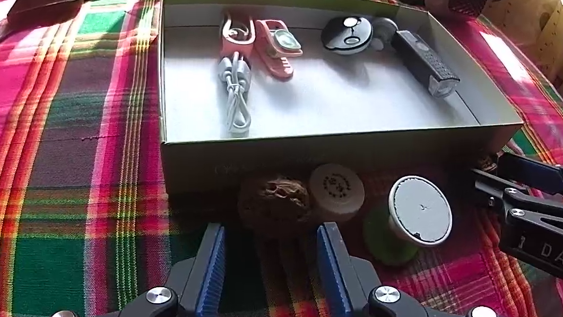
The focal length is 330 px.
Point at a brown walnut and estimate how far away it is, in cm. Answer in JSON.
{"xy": [275, 205], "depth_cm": 12.4}
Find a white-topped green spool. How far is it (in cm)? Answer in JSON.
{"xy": [419, 216], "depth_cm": 12.5}
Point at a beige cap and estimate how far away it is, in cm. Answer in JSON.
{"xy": [337, 192], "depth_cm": 14.0}
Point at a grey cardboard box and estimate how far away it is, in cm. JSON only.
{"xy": [324, 155], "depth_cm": 14.7}
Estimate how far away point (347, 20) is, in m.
0.231
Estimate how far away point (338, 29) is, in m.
0.241
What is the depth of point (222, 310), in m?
0.118
